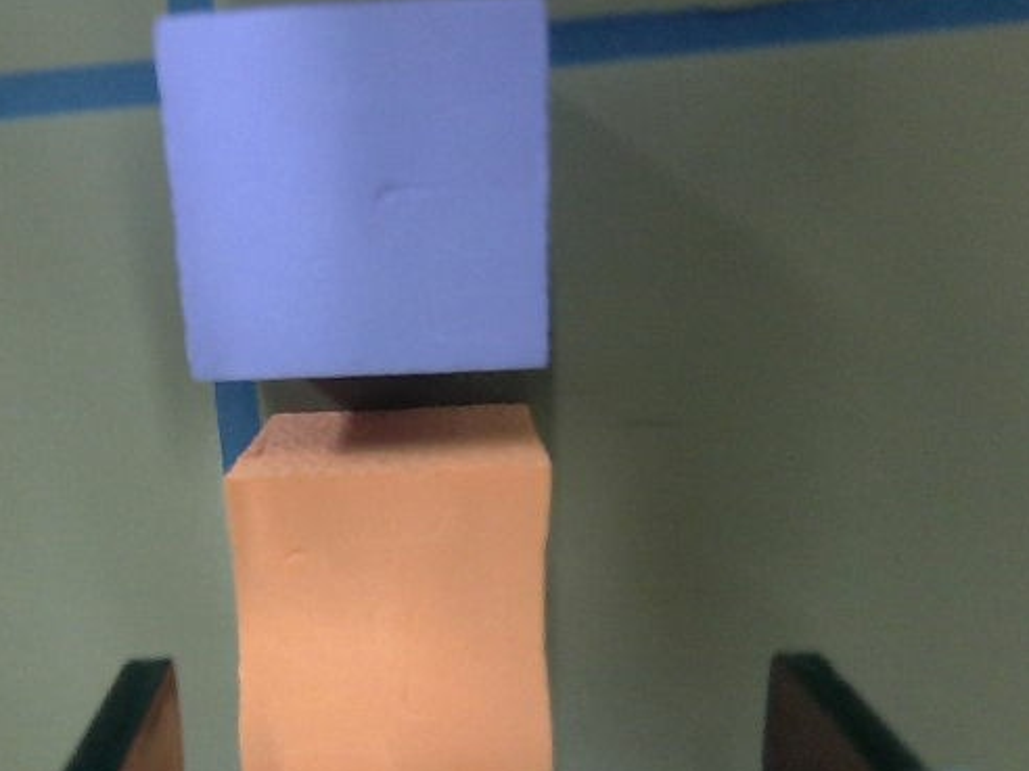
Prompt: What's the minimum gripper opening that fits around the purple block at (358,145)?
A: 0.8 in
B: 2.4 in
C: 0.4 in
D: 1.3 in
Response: B: 2.4 in

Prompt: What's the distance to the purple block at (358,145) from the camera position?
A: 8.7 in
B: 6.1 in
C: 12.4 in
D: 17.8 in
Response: B: 6.1 in

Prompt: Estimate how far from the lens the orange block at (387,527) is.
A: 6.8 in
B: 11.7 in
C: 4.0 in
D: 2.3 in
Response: A: 6.8 in

